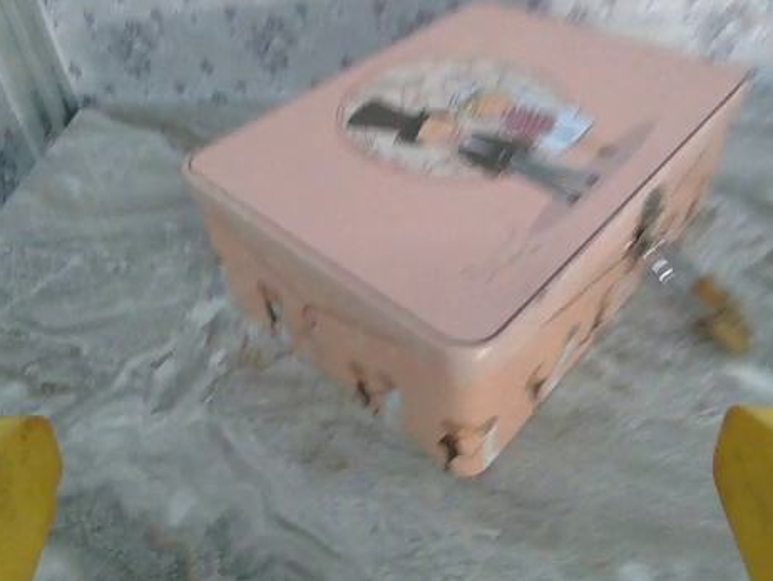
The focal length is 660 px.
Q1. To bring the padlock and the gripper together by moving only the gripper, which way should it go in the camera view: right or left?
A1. right

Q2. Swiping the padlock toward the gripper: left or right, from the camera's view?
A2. left

